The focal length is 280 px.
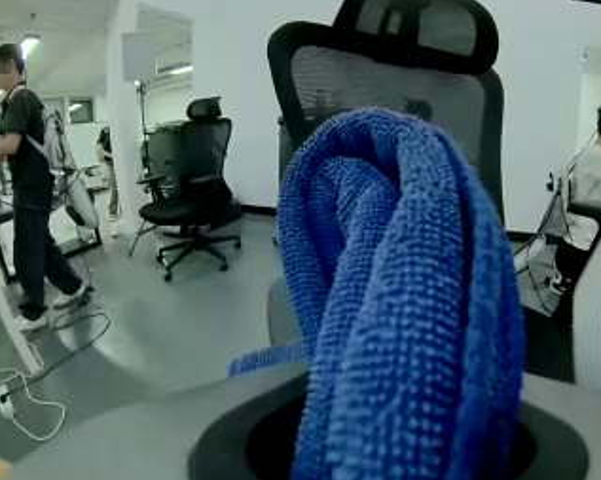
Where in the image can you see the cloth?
[406,365]

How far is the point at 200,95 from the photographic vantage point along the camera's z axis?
10.369 ft

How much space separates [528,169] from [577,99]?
2.351 feet

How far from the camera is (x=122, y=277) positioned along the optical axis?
210.0 centimetres

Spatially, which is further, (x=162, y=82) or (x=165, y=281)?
(x=162, y=82)

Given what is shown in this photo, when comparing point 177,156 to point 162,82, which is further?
point 162,82

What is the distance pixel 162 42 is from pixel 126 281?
320.2 centimetres

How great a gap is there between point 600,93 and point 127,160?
6634 millimetres

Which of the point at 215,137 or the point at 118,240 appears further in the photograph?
the point at 118,240

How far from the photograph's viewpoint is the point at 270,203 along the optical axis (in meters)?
3.156

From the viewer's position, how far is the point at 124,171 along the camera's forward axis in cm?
277.3

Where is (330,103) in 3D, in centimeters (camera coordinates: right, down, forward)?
(4.0, -21.2, 41.6)

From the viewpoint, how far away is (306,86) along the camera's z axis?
15.88 inches

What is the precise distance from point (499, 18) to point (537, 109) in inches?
31.31

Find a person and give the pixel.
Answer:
(19,179)

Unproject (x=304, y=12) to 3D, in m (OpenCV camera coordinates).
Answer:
(-0.077, -2.063, 2.200)

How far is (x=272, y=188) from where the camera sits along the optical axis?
10.062ft

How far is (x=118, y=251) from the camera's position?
258.2cm

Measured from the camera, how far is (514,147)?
1.747 m
